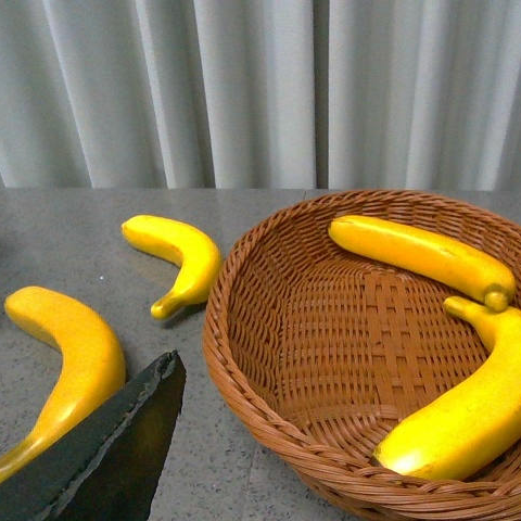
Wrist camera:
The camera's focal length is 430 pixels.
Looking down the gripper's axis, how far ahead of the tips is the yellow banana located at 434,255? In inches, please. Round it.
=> 10 in
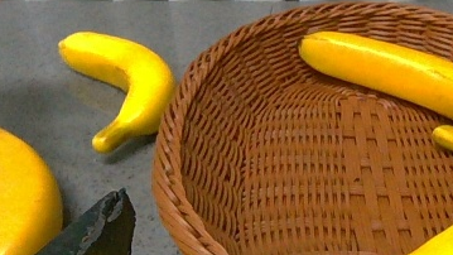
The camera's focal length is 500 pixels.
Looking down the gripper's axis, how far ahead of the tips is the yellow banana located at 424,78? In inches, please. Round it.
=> 10 in
